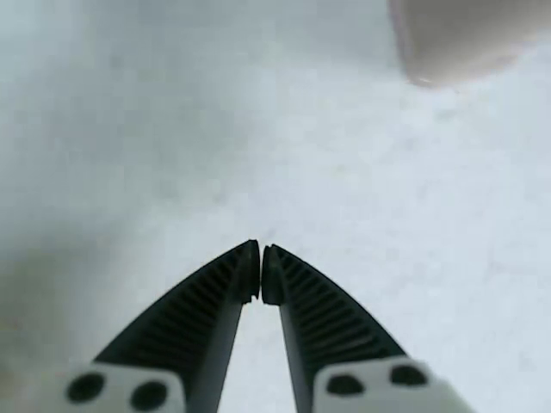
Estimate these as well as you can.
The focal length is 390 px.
farther of the point at (485, 294) and the point at (195, 148) = The point at (485, 294).
less depth (the point at (108, 287) vs the point at (481, 309)) = The point at (108, 287).
the point at (357, 340)-the point at (22, 357) closer to camera = The point at (357, 340).
measured distance the point at (485, 294) to the point at (22, 357) = 23 centimetres.
the point at (404, 169) → the point at (195, 148) length = 11 centimetres.
camera range to the point at (404, 169) = 21 centimetres.
